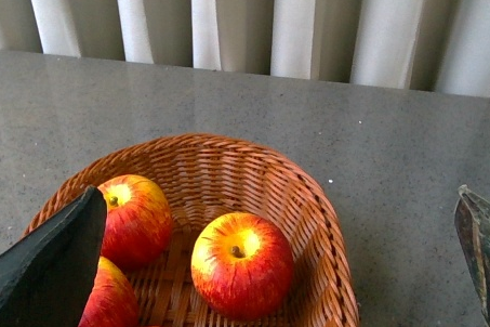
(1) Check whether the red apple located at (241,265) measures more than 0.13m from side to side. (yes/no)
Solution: No.
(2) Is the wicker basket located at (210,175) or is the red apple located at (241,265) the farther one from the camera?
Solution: wicker basket
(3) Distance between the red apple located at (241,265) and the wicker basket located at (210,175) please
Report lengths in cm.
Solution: 14.6
